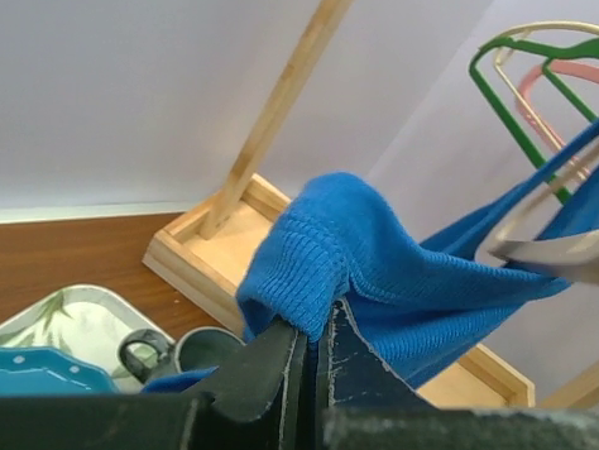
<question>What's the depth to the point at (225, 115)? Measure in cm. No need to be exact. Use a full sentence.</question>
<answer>The range from the camera to the point at (225, 115) is 69 cm.</answer>
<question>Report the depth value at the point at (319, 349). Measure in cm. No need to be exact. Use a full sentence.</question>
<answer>Relative to the camera, the point at (319, 349) sits at a depth of 10 cm.</answer>
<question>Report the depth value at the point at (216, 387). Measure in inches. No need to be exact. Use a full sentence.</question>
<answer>The distance between the lens and the point at (216, 387) is 3 in.</answer>
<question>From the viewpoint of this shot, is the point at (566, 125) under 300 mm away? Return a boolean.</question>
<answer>False</answer>
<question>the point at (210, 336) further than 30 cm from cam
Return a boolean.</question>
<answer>True</answer>
